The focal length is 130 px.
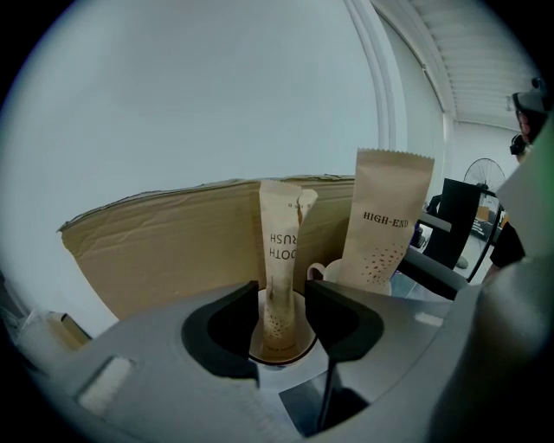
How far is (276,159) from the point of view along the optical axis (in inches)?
6.34

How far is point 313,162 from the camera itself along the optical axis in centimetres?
18.3

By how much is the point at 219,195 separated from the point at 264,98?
133 mm

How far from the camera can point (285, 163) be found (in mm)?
167

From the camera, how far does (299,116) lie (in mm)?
152

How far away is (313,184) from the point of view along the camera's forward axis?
0.514 feet

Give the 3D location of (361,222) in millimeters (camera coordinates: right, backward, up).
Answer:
(61, -87, -3)

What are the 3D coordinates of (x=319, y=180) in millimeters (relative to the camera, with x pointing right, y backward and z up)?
(53, -159, 50)

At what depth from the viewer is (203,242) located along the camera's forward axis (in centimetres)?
13.2

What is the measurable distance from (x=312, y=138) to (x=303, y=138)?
0.015 metres

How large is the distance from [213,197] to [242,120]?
0.097 metres

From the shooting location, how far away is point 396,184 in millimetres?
73

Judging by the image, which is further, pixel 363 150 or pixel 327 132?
pixel 327 132

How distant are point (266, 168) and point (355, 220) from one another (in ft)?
0.395

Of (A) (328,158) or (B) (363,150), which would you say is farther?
(A) (328,158)

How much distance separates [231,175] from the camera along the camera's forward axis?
0.145 metres

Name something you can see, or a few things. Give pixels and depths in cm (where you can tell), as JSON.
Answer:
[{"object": "white mug", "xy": [325, 272]}, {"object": "cardboard", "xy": [164, 242], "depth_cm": 11.4}, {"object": "cup", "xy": [283, 356]}]

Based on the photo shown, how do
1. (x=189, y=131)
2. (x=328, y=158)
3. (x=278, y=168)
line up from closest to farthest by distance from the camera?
(x=189, y=131) < (x=278, y=168) < (x=328, y=158)
